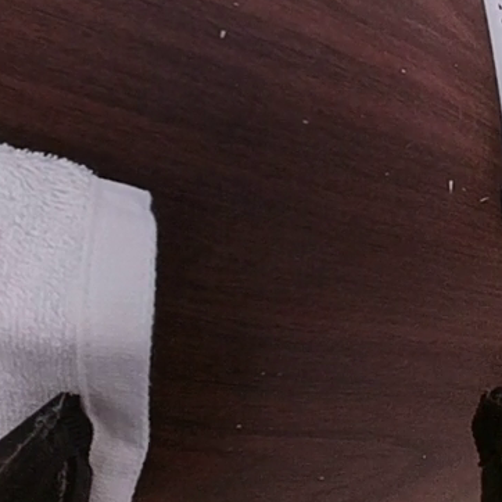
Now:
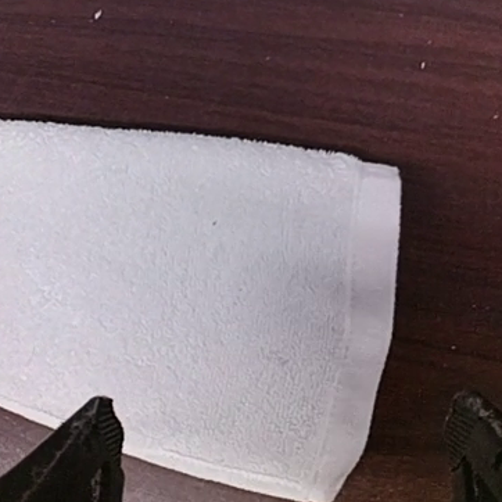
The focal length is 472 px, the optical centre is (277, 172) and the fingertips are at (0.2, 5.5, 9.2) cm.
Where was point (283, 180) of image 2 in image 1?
out of view
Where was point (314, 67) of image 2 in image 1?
[70, 7]
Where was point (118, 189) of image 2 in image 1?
out of view
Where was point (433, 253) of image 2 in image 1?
[212, 306]
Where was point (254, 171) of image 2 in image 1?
out of view
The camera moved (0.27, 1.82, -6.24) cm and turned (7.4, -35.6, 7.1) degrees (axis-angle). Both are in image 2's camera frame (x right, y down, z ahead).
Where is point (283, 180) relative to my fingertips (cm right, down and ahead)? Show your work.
Match in image 1: out of view, so can't triangulate
Estimated depth ≈ 17.1 cm
Right of the camera = (x − centre x) × depth / focal length = (283 − 277) × 17.1 / 472 = 0.2 cm
Down from the camera = (y − centre y) × depth / focal length = (180 − 172) × 17.1 / 472 = 0.3 cm
From the fingertips = (right, down, depth) − fingertips = (0.2, 0.3, 17.1) − (0.2, 5.5, 9.2) = (0.0, -5.2, 7.9) cm
Between the fingers? no
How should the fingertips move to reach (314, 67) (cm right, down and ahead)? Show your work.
Match in image 1: (70, 7)
Lens distortion: too large to triangulate
Estimated depth ≈ 19.5 cm
Right of the camera ≈ 1.6 cm
Down from the camera ≈ -4.5 cm
From the fingertips = (right, down, depth) − fingertips = (1.6, -4.5, 19.5) − (0.2, 5.5, 9.2) = (1.4, -10.0, 10.3) cm
Between the fingers? no
